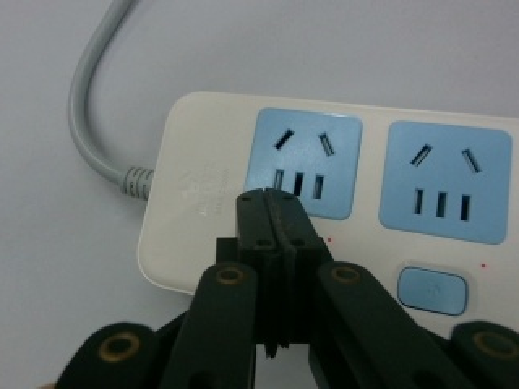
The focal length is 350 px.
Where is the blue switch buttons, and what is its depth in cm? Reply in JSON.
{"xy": [433, 290], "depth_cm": 10.0}
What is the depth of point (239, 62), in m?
0.162
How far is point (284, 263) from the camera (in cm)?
7.6
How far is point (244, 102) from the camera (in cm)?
12.5
